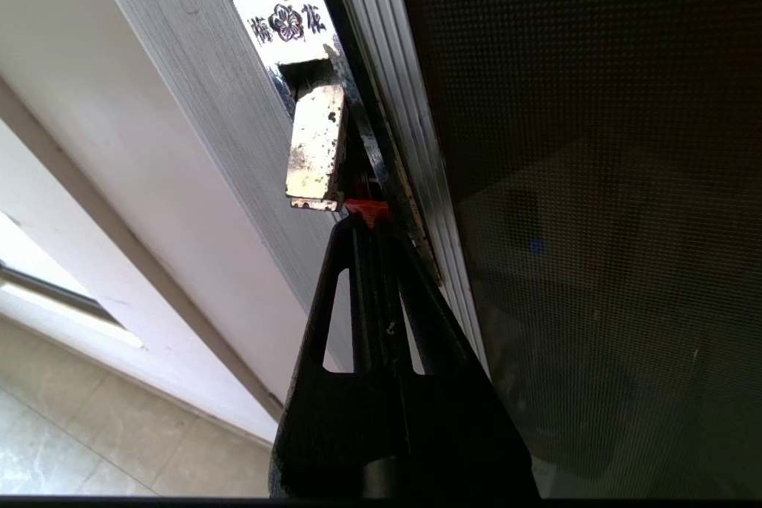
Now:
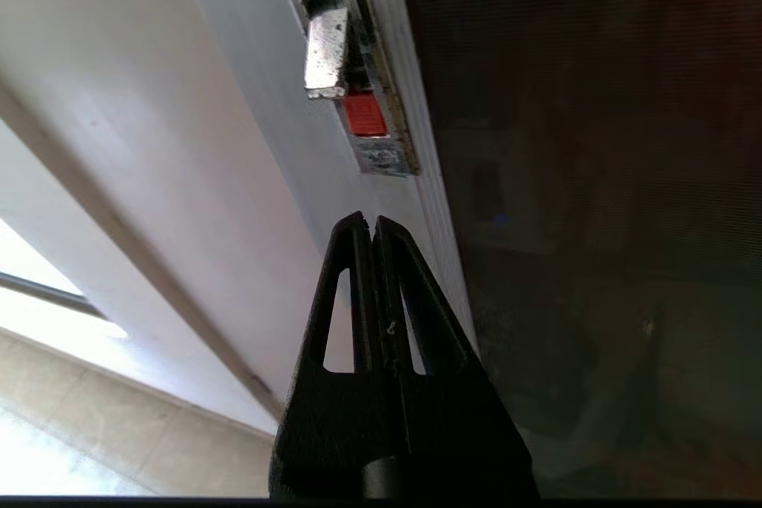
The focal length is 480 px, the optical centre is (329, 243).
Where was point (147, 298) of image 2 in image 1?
[163, 313]
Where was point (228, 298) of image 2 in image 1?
[243, 319]
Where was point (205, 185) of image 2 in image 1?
[217, 209]
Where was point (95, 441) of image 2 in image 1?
[113, 445]
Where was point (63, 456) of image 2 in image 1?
[81, 460]
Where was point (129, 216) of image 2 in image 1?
[144, 233]
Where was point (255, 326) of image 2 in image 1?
[271, 347]
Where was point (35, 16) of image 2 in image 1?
[44, 35]
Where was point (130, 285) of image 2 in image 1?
[146, 300]
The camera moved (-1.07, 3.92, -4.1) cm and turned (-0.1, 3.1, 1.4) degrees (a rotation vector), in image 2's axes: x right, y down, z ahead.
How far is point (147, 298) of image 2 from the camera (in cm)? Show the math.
Same point in image 1: (163, 313)
Lens distortion: small
Without the rotation = (163, 313) rotated by (0.1, -3.1, -1.4) degrees = (135, 318)
Shift in y = 318 - 298 = 20 px
Pixels from centre = 318 - 243 = 75 px
Depth = (focal length * move down - pixels from centre * move ahead) / shift = (480 * 3.92 - 75 * (-4.1)) / 20 = (1881.6 - (-307.5)) / 20 = 2189.1 / 20 = 109.5 cm
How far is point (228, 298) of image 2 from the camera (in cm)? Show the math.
Same point in image 1: (243, 319)
Lens distortion: small
Without the rotation = (243, 319) rotated by (0.1, -3.1, -1.4) degrees = (218, 321)
Shift in y = 321 - 298 = 23 px
Pixels from centre = 321 - 243 = 78 px
Depth = (focal length * move down - pixels from centre * move ahead) / shift = (480 * 3.92 - 78 * (-4.1)) / 23 = (1881.6 - (-319.8)) / 23 = 2201.4 / 23 = 95.7 cm
